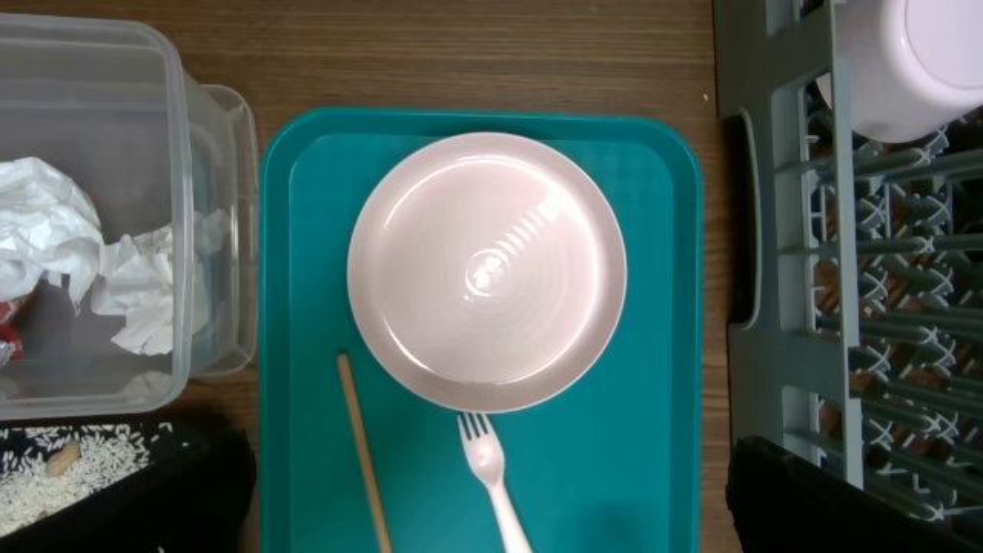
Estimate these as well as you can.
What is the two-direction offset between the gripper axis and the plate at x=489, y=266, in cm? 0.3 to the left / 7.4 down
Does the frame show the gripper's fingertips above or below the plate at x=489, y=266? Below.
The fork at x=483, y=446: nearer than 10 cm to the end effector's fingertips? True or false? False.
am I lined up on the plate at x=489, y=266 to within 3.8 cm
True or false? False.
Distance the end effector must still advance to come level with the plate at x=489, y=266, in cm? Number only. 24.6
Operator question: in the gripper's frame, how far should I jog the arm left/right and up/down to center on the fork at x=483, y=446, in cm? 0.7 to the left / 18.6 down
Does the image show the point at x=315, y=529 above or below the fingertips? Below.
